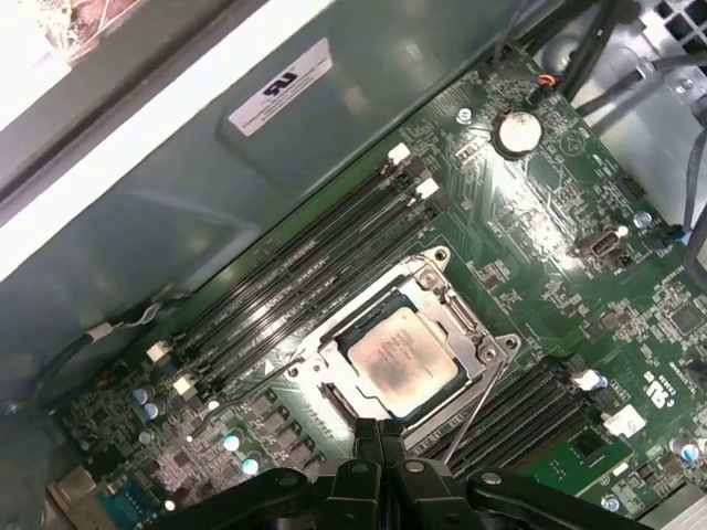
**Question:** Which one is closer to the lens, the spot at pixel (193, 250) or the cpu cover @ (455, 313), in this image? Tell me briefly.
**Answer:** the spot at pixel (193, 250)

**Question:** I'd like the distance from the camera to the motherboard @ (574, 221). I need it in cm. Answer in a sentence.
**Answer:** I'd estimate 21.4 centimetres.

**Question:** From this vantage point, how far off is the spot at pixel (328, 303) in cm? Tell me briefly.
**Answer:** Close to 21.9 centimetres.

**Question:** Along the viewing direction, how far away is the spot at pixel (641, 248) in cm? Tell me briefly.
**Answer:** Close to 21.3 centimetres.

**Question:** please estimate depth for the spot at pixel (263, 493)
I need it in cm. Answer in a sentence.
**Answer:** Its depth is about 9.9 centimetres.

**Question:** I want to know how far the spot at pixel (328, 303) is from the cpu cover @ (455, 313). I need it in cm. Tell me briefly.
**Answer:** Around 6.2 centimetres.

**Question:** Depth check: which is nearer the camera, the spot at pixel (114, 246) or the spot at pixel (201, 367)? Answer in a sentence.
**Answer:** The closer one is the spot at pixel (114, 246).

